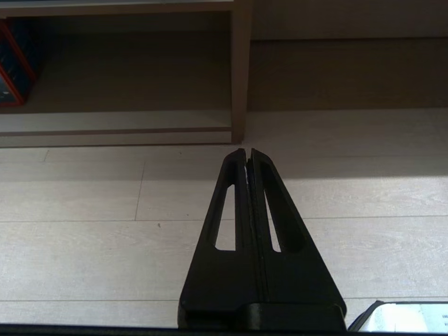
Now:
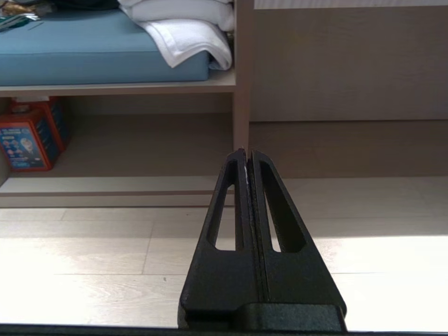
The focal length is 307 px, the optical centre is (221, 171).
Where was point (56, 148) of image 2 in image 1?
[26, 78]
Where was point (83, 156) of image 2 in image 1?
[60, 87]
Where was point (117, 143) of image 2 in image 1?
[98, 70]
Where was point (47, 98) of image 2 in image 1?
[4, 17]
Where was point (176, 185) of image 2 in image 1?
[167, 121]
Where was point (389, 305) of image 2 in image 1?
[391, 251]
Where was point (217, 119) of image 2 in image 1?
[213, 38]
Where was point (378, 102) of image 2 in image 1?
[403, 15]
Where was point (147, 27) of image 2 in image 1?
out of view
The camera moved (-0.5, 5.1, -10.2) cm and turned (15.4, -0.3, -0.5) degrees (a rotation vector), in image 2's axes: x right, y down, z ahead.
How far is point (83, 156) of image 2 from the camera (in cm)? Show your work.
In image 1: (60, 87)
Lens distortion: small
With the camera's turn undone = (60, 87) rotated by (-15.4, 0.3, 0.5) degrees = (68, 170)
Disparity in x = 68 - 83 = -15 px
Pixels from centre = 68 - 221 = -153 px
Depth = (focal length * move right - pixels from centre * move ahead) / disparity = (307 * (-0.5) - (-153) * (-10.2)) / (-15) = (-153.5 - 1560.6) / (-15) = -1714.1 / (-15) = 114.3 cm
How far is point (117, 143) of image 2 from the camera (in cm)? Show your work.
In image 1: (98, 70)
Lens distortion: small
With the camera's turn undone = (98, 70) rotated by (-15.4, 0.3, 0.5) degrees = (106, 155)
Disparity in y = 155 - 143 = 12 px
Pixels from centre = 155 - 171 = -16 px
Depth = (focal length * move down - pixels from centre * move ahead) / disparity = (307 * 5.1 - (-16) * (-10.2)) / 12 = (1565.7 - 163.2) / 12 = 1402.5 / 12 = 116.9 cm
